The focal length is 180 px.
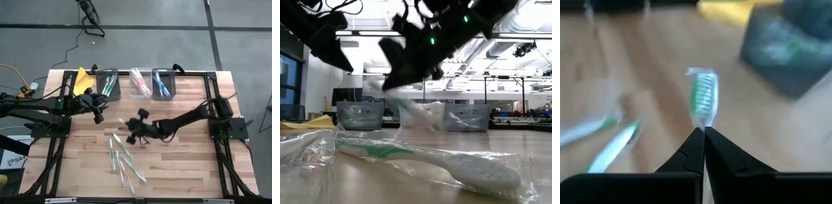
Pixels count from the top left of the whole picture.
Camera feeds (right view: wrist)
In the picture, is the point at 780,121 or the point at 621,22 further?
the point at 621,22

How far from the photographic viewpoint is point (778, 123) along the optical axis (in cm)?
23.7

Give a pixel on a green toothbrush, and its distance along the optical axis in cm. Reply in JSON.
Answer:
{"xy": [701, 97], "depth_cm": 11.4}

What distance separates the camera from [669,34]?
1.048ft

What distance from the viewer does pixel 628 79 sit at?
0.789 feet

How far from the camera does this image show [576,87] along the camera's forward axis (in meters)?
0.218

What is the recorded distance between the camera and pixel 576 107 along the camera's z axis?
0.201 metres

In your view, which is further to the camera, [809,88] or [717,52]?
[717,52]

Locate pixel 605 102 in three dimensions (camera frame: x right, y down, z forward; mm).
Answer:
(-107, 0, 212)

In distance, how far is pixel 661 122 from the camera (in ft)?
0.683

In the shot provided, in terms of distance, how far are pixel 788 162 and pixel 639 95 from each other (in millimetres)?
189

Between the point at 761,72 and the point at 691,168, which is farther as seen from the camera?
the point at 761,72

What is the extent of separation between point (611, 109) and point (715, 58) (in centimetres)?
17.8

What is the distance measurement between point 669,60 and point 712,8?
194 mm

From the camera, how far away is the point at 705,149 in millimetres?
88

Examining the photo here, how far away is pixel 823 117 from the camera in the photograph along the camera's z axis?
258mm

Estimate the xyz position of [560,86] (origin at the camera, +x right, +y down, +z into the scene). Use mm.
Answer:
(-165, -19, 215)

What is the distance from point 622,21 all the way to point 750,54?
9.06 inches
